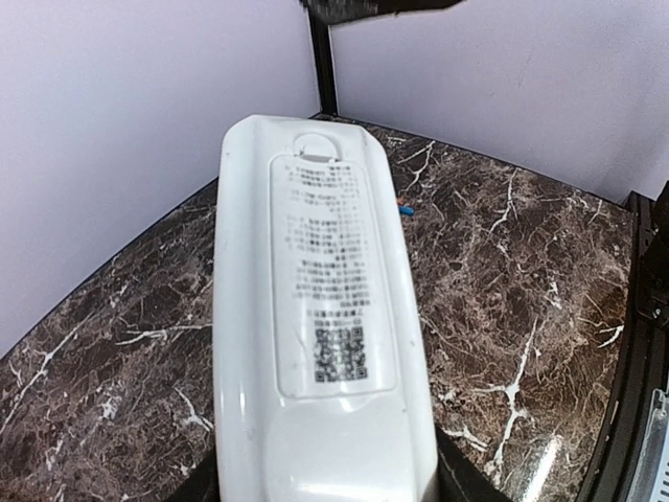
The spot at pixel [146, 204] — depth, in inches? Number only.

23.2

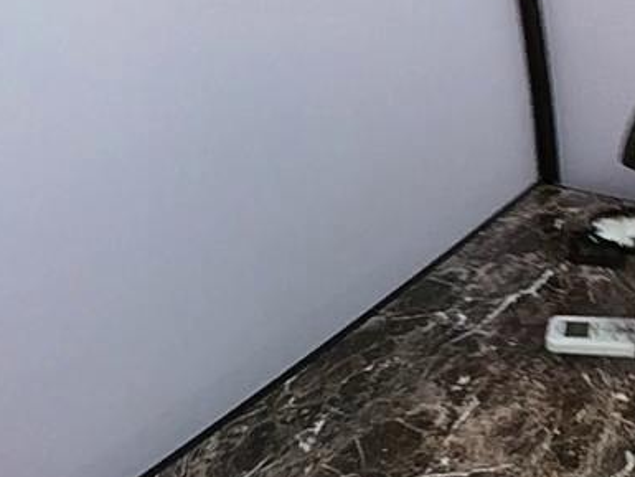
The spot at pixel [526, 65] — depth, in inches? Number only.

33.0

